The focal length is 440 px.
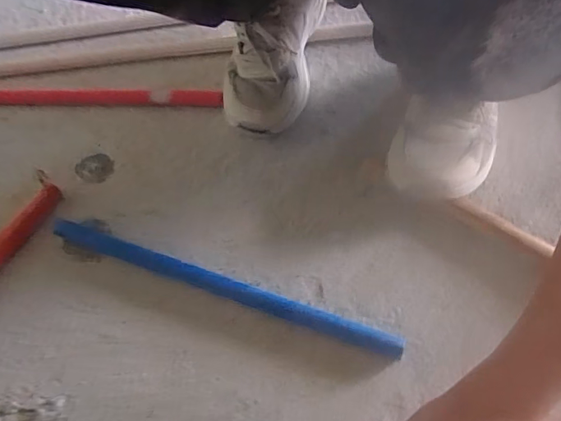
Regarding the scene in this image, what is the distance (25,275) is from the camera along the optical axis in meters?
0.510

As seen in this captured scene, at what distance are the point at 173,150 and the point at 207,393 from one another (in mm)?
312

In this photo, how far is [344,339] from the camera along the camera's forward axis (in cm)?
40.5

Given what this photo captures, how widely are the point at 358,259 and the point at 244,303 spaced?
124 mm

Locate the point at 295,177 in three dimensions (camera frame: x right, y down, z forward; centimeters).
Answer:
(2.1, -4.1, 54.3)

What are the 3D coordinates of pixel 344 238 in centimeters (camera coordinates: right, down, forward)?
(7.0, 3.1, 47.1)

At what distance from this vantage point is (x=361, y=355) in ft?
1.294

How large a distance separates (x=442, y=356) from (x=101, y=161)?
0.482 meters

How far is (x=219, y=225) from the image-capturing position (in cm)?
50.7

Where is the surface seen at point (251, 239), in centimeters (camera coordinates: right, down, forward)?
(-3.1, 3.3, 49.2)

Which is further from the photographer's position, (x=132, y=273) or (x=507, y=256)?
(x=132, y=273)

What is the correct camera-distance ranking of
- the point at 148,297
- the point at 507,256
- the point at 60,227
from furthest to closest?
the point at 60,227 > the point at 148,297 > the point at 507,256

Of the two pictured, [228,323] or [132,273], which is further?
[132,273]

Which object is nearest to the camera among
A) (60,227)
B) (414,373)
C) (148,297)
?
(414,373)

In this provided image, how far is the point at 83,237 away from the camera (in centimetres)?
52.0

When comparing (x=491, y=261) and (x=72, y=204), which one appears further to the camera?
(x=72, y=204)

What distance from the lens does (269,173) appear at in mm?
551

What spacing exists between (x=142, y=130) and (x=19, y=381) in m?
0.323

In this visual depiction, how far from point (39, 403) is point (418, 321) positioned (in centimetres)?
35.0

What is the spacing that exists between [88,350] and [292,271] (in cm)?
20.7

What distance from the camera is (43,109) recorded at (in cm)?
67.7

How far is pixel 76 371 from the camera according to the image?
0.434m

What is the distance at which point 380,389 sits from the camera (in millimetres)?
373
